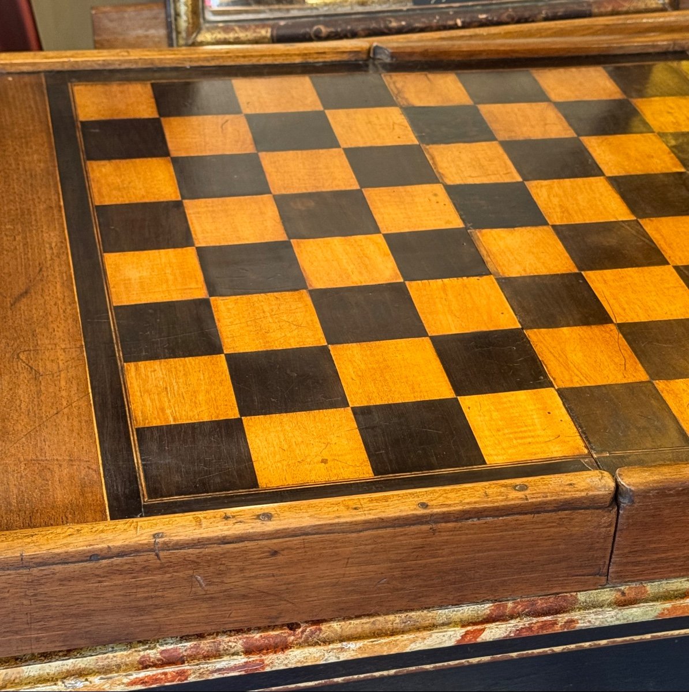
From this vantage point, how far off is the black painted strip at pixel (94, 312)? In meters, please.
0.683 m
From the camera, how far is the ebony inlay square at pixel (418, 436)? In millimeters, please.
636 mm
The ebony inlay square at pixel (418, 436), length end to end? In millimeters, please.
45 mm
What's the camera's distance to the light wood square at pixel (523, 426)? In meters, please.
0.643 m
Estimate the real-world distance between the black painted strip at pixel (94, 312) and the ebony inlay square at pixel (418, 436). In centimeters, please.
14.9 cm
